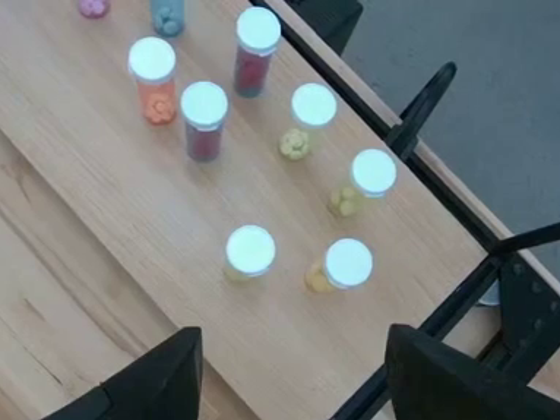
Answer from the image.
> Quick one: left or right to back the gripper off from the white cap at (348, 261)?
left
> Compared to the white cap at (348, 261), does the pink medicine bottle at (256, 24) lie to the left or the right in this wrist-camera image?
left
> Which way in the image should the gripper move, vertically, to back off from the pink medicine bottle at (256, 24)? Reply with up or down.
down
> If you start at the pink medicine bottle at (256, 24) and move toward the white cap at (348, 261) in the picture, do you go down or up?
down
